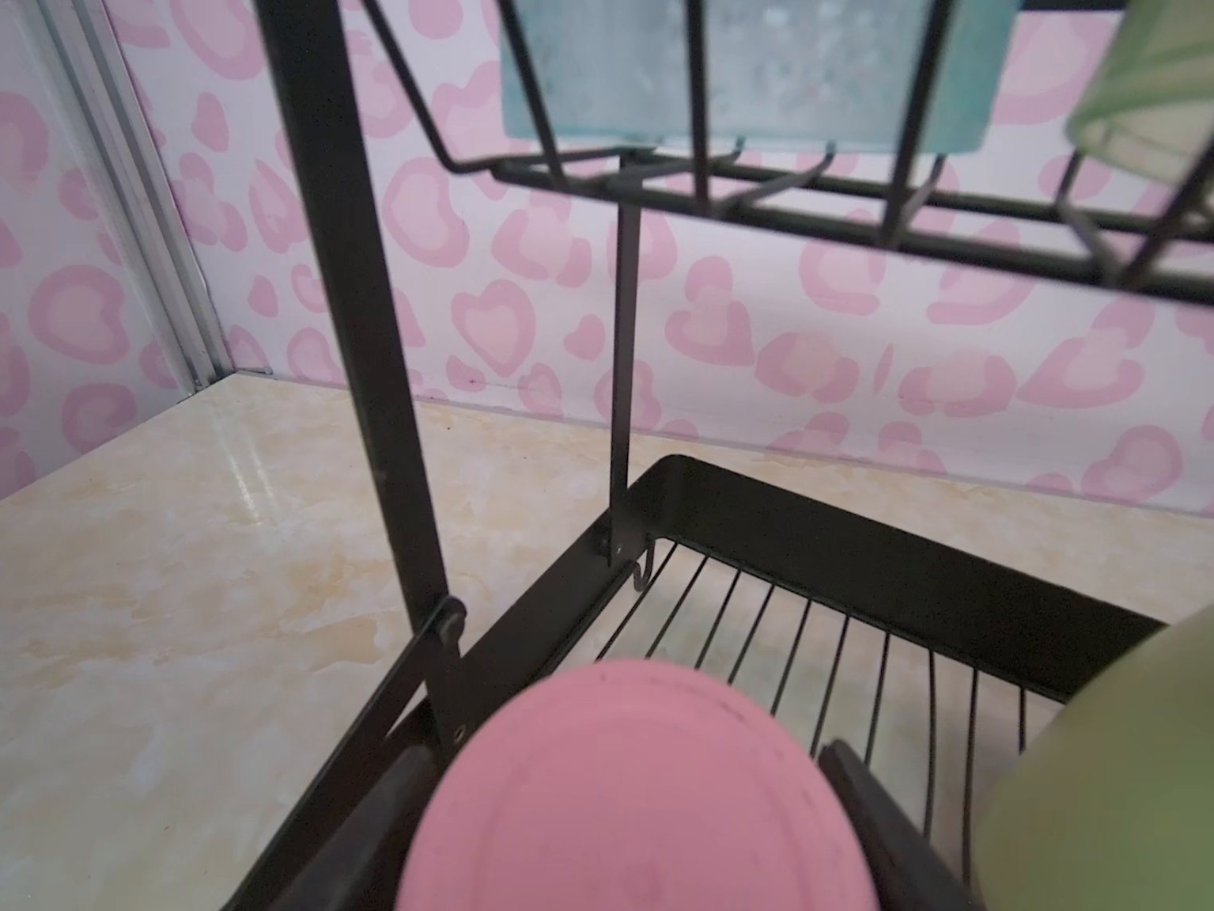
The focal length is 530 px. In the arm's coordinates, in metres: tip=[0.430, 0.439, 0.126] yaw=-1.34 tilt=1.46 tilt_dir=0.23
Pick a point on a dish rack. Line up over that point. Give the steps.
Dish rack: pixel (947, 608)
Spot straight below the gripper: (612, 782)
Error right in the image ~ 0.138 m
Error up in the image ~ 0.103 m
Image right, in the arm's axes = (cos(yaw), sin(yaw)) = (cos(-1.34), sin(-1.34)) = (0.229, -0.973)
Image up, in the arm's axes = (-sin(yaw), cos(yaw)) = (0.973, 0.229)
Move = error right * image right + error up * image up = 0.138 * (0.229, -0.973) + 0.103 * (0.973, 0.229) = (0.132, -0.111) m
Goal = tip + move = (0.430, 0.439) + (0.132, -0.111) = (0.562, 0.328) m
Length of the move = sqrt(0.132**2 + (-0.111)**2) = 0.172 m
Lined up already (within 0.02 m)? 0.172 >= 0.02, so no
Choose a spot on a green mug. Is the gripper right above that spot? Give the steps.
Green mug: pixel (1184, 819)
Spot straight below the gripper: (612, 782)
Error right in the image ~ 0.121 m
Error up in the image ~ 0.005 m (measured in the arm's xy plane; from this camera angle, the point appears below the landing spot)
Image right, in the arm's axes = (cos(yaw), sin(yaw)) = (cos(-1.34), sin(-1.34)) = (0.229, -0.973)
Image up, in the arm's axes = (-sin(yaw), cos(yaw)) = (0.973, 0.229)
Move = error right * image right + error up * image up = 0.121 * (0.229, -0.973) + 0.005 * (0.973, 0.229) = (0.033, -0.117) m
Goal = tip + move = (0.430, 0.439) + (0.033, -0.117) = (0.463, 0.322) m
Length of the move = sqrt(0.033**2 + (-0.117)**2) = 0.122 m
Lined up (within 0.02 m)? 0.122 >= 0.02, so no
